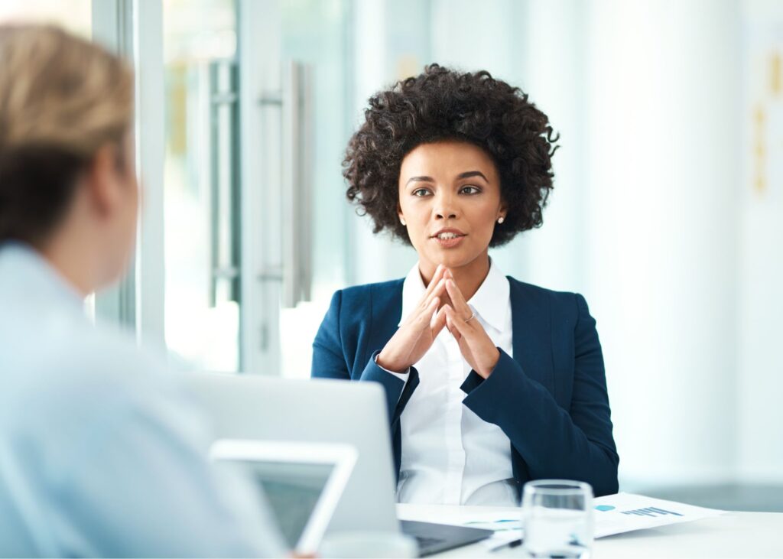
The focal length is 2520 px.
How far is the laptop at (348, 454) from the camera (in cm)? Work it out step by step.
Opposite edges: (187, 374), (491, 533)
True span ≈ 36.7 cm
Span in the image = sqrt((491 - 187)^2 + (533 - 374)^2) = 343 px
Distance from the camera = focal length * true span / span in the image = 2520 * 36.7 / 343 = 269.6 cm
